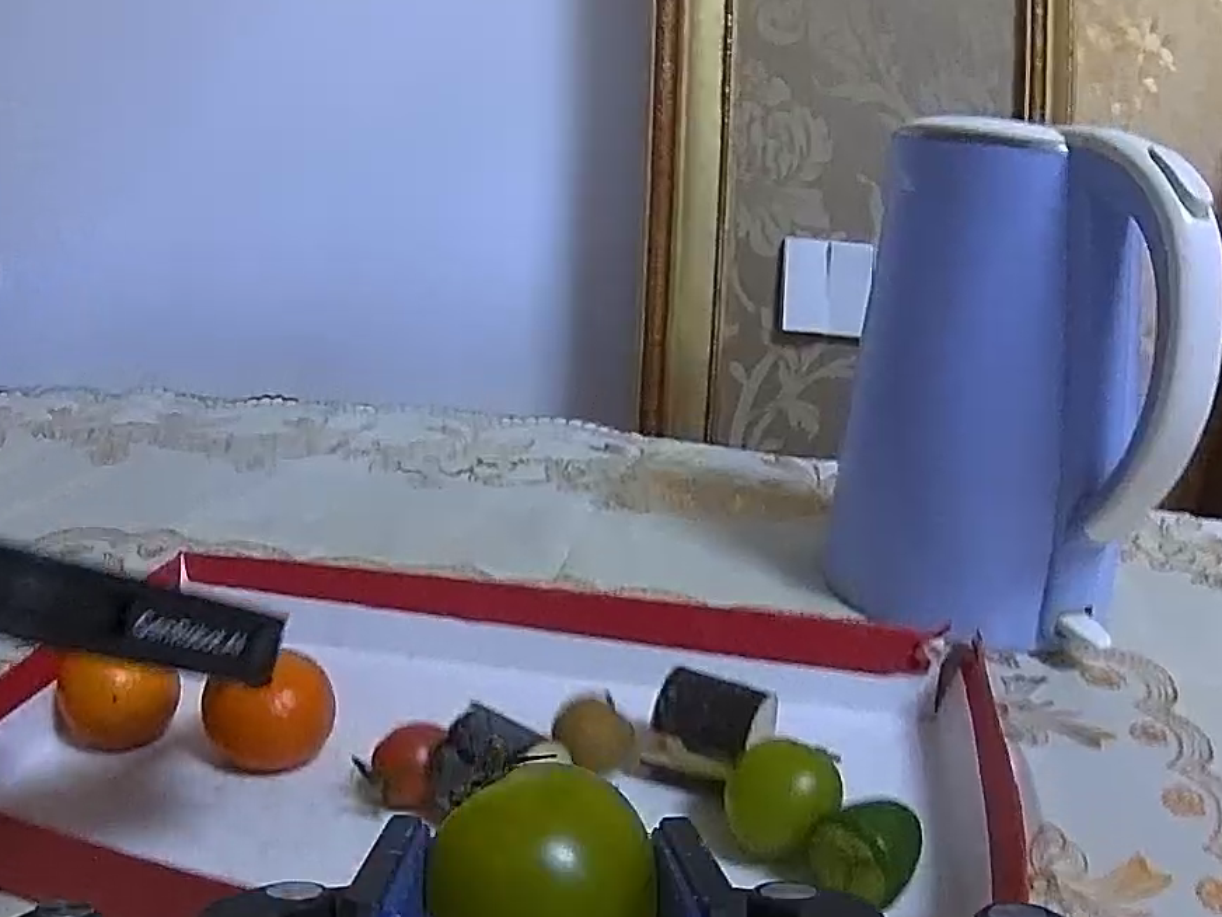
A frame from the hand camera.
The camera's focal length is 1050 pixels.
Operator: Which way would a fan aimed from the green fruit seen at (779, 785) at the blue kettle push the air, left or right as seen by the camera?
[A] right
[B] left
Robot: A
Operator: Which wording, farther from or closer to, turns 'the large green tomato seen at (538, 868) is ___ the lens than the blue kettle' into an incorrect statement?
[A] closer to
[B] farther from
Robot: B
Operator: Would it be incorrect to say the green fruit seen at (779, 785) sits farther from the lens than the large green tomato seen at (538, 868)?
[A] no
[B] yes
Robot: A
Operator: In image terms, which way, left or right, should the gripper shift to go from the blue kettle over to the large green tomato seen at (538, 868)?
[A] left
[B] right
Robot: A
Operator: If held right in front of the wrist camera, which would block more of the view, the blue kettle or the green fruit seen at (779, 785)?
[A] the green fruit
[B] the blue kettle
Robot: B
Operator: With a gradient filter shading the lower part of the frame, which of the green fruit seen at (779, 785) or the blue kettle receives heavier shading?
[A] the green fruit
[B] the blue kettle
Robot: A
